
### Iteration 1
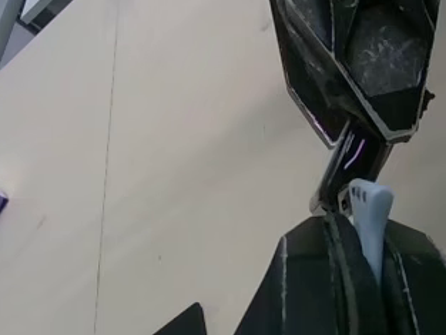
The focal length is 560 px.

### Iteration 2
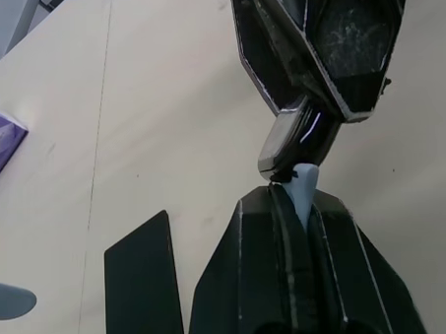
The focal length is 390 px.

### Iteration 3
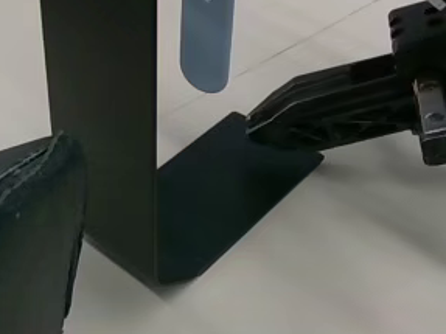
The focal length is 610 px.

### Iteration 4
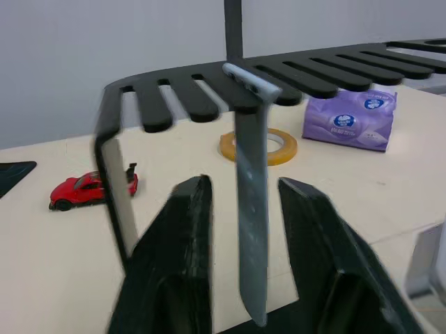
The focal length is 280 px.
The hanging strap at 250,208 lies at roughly 3.9 in from the camera.
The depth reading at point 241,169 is 3.8 in.
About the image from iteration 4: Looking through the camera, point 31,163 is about 16.9 in away.
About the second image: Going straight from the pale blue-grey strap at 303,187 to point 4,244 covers 14.7 in.
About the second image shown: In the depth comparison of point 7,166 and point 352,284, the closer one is point 352,284.
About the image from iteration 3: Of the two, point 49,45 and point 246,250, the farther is point 246,250.
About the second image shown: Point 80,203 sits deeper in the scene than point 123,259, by 2.8 in.
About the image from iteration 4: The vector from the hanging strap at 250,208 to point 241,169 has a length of 0.6 in.
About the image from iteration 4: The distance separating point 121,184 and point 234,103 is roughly 1.5 in.
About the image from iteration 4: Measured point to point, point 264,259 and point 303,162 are 11.6 in apart.
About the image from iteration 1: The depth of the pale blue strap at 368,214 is 3.0 in.
